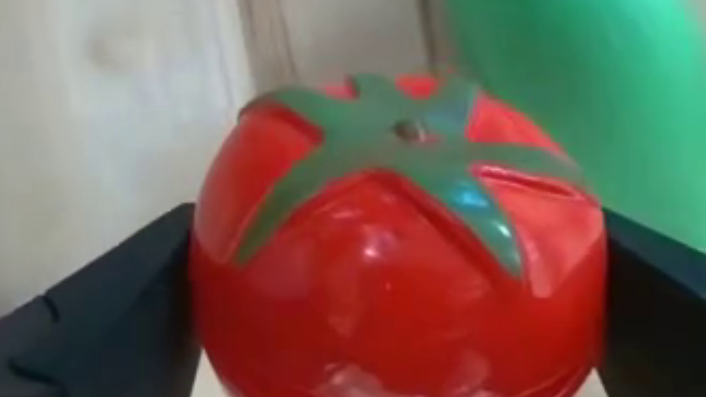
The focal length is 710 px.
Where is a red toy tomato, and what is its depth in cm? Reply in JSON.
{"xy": [398, 257], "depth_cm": 7.6}
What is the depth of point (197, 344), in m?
0.094
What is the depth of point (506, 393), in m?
0.078
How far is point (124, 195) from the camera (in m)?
0.174
